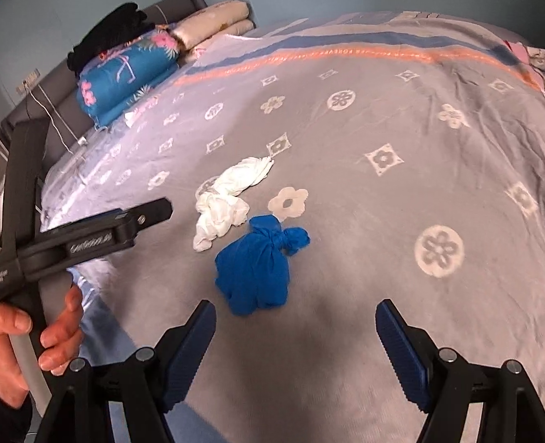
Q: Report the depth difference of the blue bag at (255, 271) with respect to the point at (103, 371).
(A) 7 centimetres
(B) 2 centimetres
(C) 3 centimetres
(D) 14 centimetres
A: (D)
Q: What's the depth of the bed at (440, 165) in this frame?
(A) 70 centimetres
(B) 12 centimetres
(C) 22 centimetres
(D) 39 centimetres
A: (C)
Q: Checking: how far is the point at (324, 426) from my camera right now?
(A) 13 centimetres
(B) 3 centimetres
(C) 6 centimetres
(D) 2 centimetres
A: (A)
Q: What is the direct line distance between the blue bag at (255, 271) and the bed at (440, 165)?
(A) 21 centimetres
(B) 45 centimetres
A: (A)
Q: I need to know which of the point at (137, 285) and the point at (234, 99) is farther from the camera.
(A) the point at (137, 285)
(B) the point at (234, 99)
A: (B)
